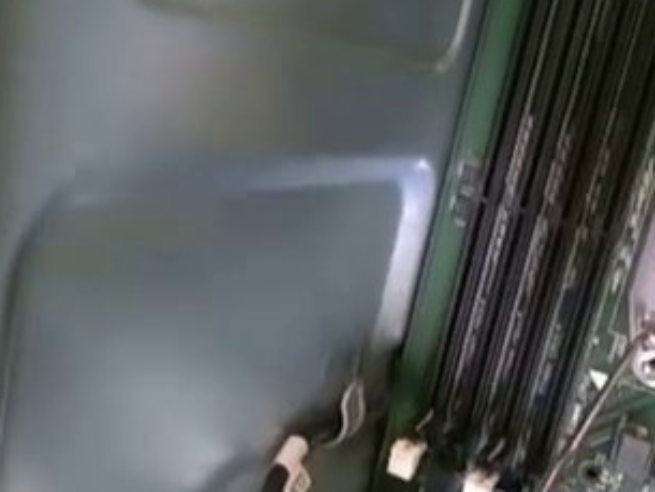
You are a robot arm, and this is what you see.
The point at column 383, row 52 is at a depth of 17.3 cm.
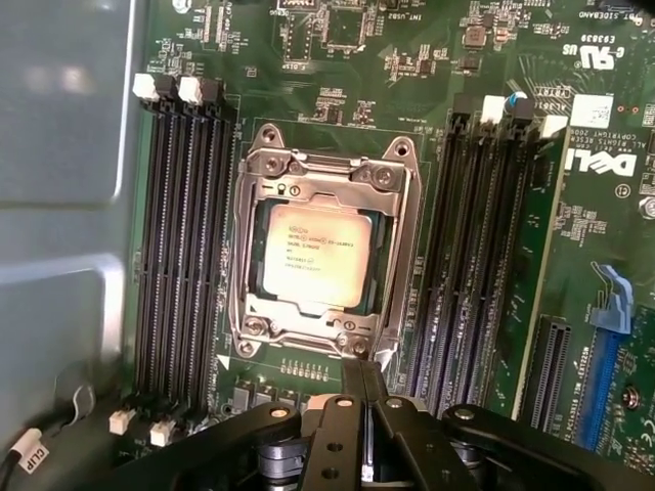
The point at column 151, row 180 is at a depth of 17.8 cm.
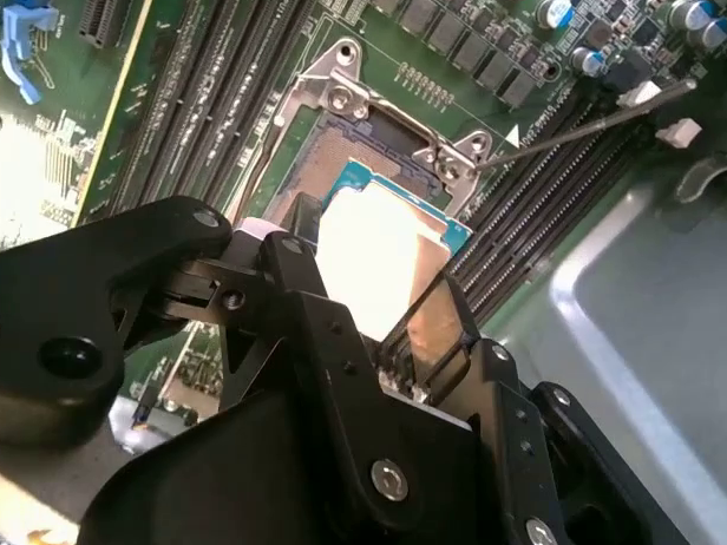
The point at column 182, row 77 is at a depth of 14.9 cm.
